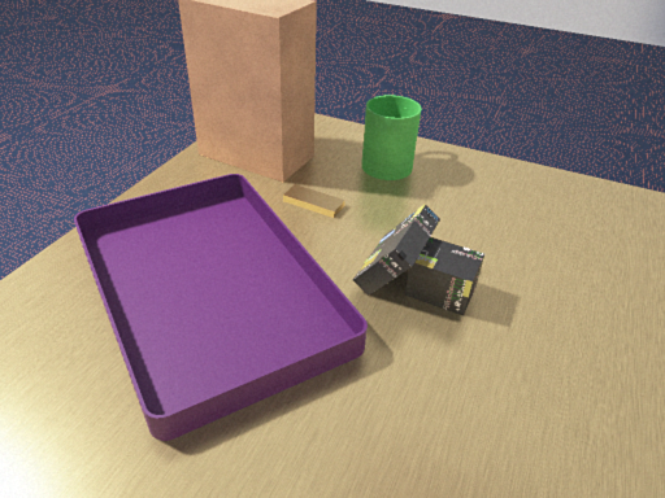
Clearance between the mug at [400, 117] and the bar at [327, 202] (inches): 3.6 in
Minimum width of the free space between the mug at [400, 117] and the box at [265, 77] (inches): 3.1 in
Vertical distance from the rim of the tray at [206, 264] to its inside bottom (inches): 1.2 in
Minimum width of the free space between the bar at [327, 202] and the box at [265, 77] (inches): 1.1 in
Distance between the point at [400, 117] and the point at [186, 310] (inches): 17.8 in
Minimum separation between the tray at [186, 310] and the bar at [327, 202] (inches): 1.7 in
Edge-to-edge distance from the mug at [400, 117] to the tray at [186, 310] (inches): 7.5 in
